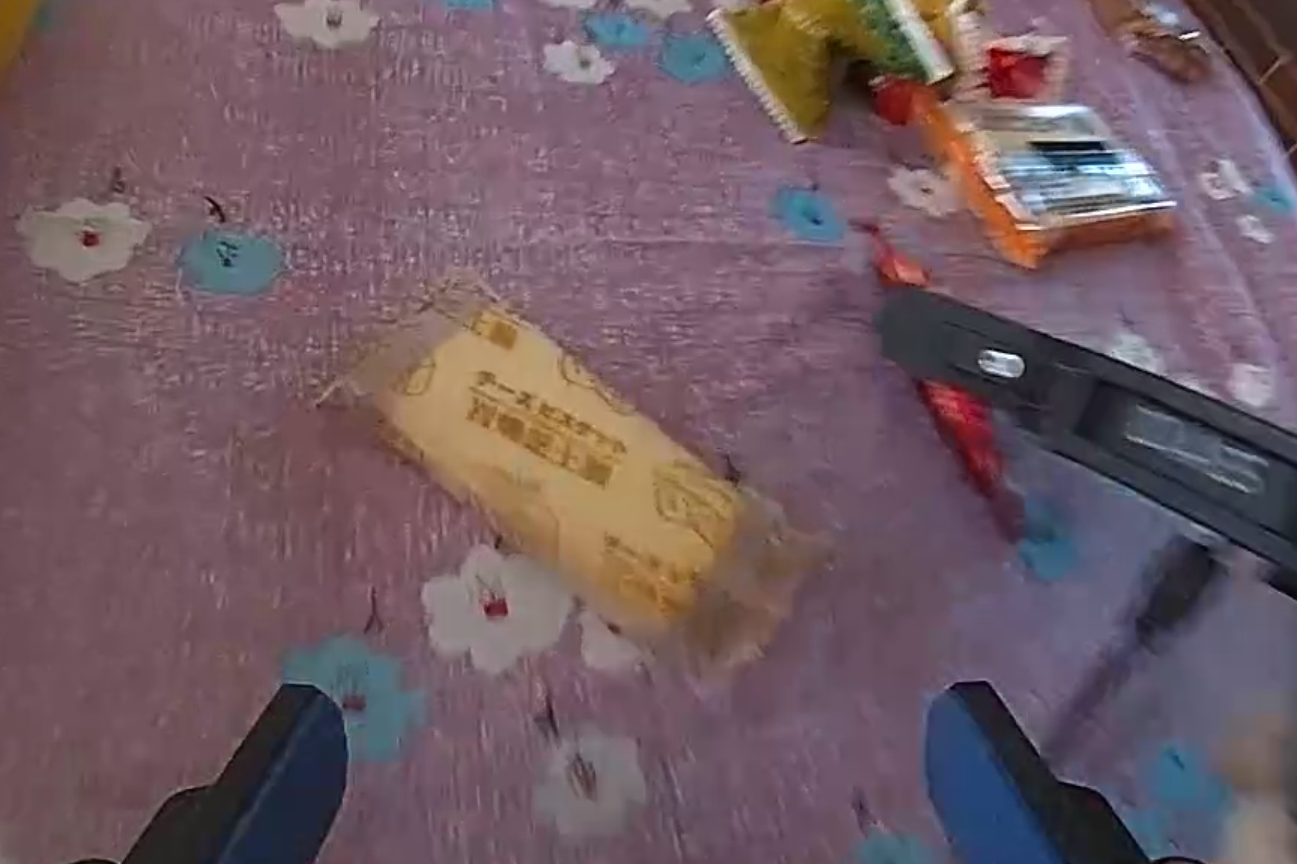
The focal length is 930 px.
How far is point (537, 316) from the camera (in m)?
0.19
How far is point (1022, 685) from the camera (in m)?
0.19
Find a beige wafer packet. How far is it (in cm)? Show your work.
Location: (683, 558)
Endpoints: (383, 335), (776, 626)
Apparent size = sqrt((776 - 383)^2 + (626 - 335)^2) = 489 px
Real size: about 9.5 cm
Distance from the camera = focal length * real size / apparent size = 930 * 9.5 / 489 = 18.1 cm
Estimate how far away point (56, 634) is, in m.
0.12
